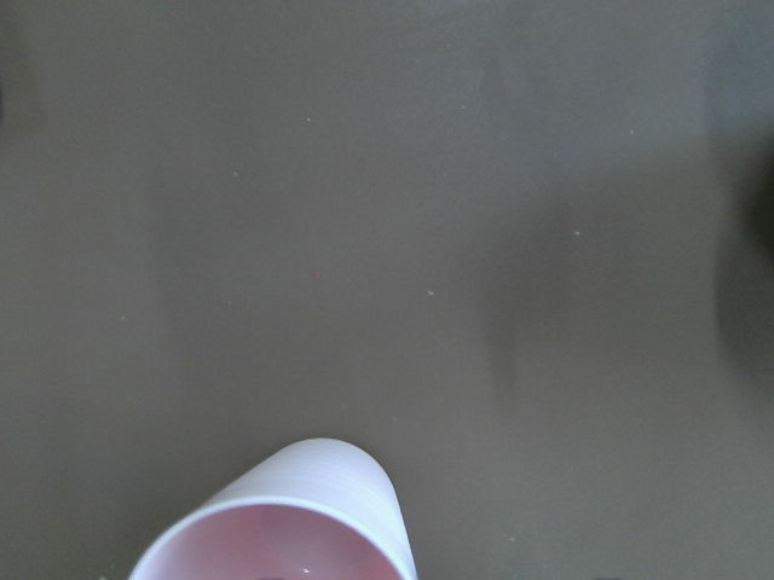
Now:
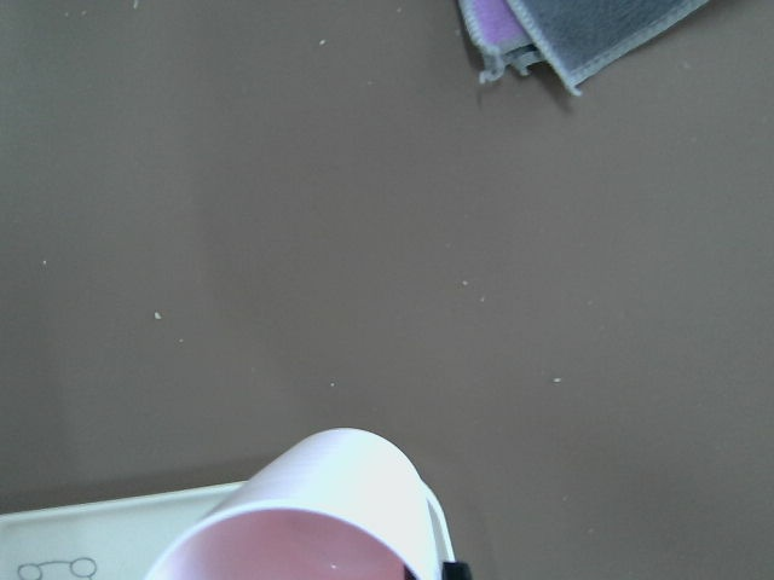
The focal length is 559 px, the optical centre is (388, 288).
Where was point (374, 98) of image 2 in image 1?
out of view
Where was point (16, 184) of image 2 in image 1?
out of view
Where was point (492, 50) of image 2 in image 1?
out of view
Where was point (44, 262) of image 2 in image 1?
out of view
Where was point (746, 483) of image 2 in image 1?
out of view
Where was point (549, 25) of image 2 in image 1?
out of view
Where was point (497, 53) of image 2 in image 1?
out of view
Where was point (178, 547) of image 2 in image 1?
moved
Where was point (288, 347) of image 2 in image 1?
out of view
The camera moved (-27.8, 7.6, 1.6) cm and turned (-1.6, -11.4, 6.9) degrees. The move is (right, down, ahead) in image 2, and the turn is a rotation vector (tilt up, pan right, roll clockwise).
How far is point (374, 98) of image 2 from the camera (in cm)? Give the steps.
In image 1: out of view, so can't triangulate
Estimated depth ≈ 27.3 cm
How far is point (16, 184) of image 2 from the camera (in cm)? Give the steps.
In image 1: out of view, so can't triangulate
Estimated depth ≈ 32.7 cm
